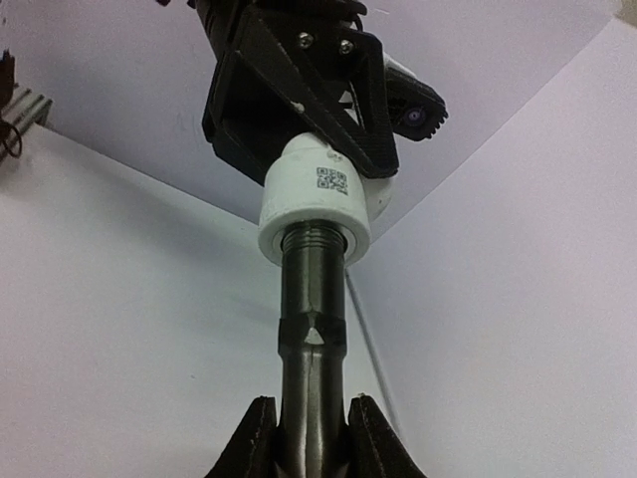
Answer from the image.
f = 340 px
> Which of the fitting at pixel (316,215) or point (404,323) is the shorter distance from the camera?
The fitting at pixel (316,215).
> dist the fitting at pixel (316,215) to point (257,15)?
8.5 cm.
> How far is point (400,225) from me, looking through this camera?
79.2 cm.
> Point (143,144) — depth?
53.1 cm.
